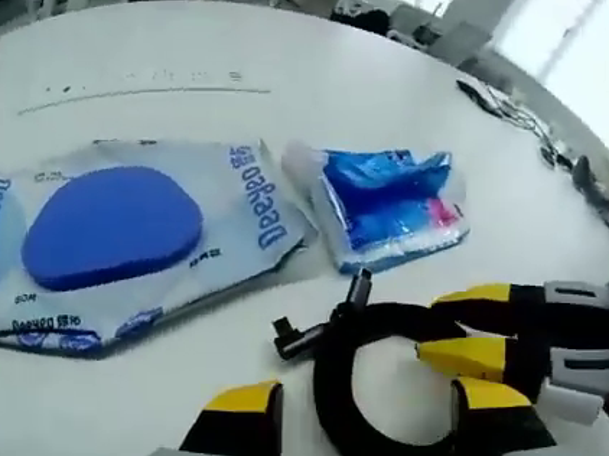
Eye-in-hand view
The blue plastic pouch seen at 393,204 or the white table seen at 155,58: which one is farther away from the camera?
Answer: the white table
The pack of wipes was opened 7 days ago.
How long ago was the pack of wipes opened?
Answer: 7 days ago
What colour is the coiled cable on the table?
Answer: The coiled cable is black.
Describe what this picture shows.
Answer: A wide-angle view of a white table holding a pack of wipes with a blue lid, a crumpled shiny blue packet and a coiled black cable, with black and yellow gripper fingers at the lower edge.
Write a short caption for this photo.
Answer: Robot gripper over a white table with a wipes pack, a shiny packet and a coiled cable.
